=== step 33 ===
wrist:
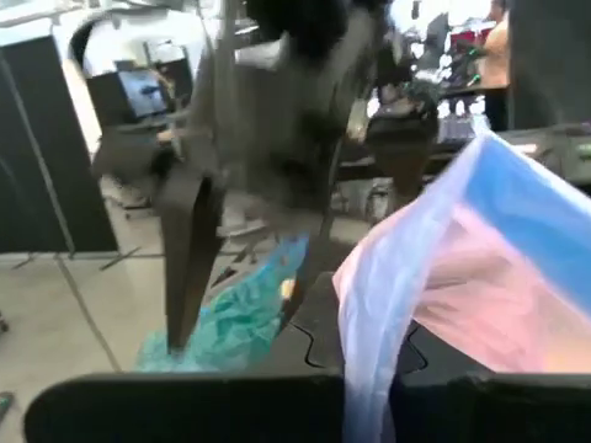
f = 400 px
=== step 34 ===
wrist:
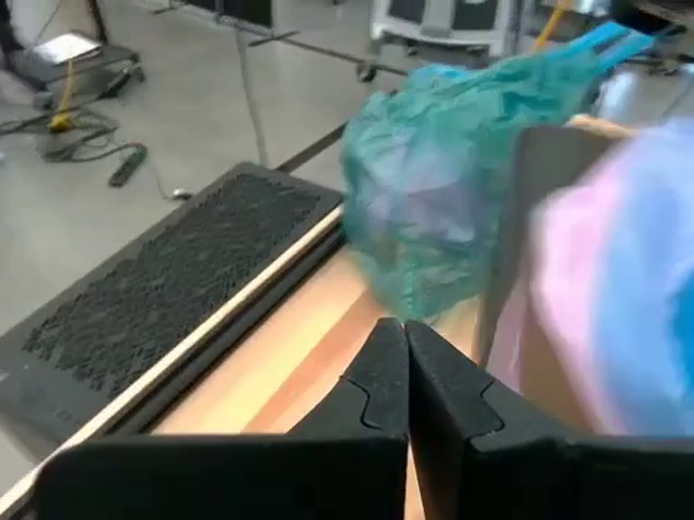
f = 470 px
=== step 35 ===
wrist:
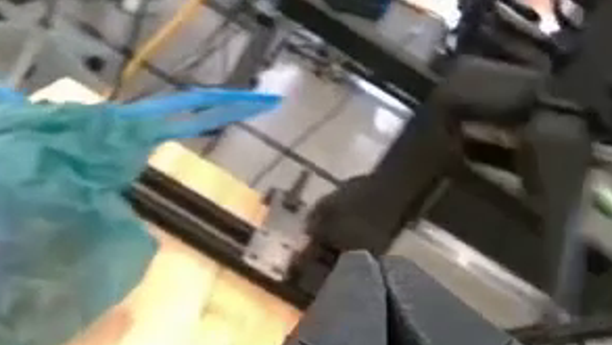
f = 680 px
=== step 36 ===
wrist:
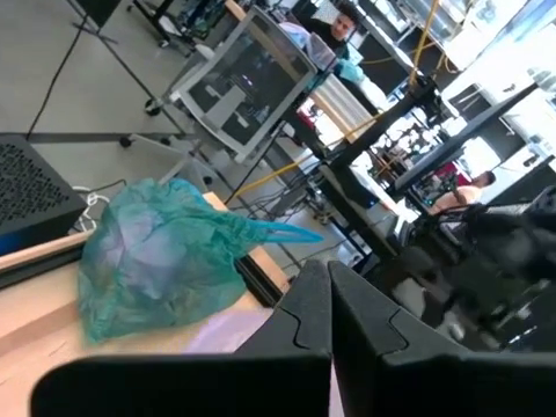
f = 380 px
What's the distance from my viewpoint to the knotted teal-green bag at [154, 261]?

54 centimetres

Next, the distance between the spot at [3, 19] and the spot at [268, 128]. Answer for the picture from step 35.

109 centimetres

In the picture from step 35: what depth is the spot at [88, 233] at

54 centimetres

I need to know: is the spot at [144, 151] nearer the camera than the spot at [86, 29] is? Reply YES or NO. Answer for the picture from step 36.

YES

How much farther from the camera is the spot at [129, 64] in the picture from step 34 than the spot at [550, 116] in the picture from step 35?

215 centimetres

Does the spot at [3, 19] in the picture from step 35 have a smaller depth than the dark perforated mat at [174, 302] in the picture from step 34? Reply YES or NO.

NO

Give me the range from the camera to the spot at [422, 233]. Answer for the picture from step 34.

41 centimetres

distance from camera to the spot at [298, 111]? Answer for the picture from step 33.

17 centimetres

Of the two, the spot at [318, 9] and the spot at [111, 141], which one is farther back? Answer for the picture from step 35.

the spot at [318, 9]

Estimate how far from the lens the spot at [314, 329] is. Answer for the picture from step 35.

8 centimetres

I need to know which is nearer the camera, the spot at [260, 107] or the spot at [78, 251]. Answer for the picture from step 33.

the spot at [260, 107]

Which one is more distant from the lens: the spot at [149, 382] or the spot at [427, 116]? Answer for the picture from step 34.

the spot at [427, 116]

